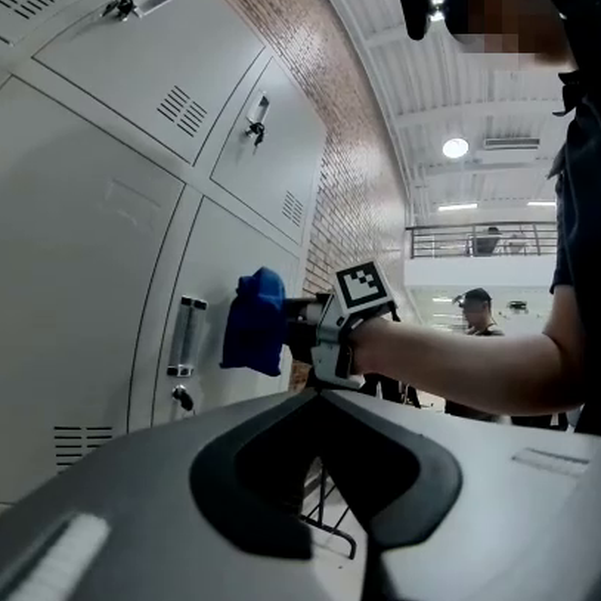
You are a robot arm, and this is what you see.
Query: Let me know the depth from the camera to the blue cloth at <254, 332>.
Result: 30.2 cm
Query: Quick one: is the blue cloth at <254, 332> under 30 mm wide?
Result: no
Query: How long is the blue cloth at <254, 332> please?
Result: 14.4 cm
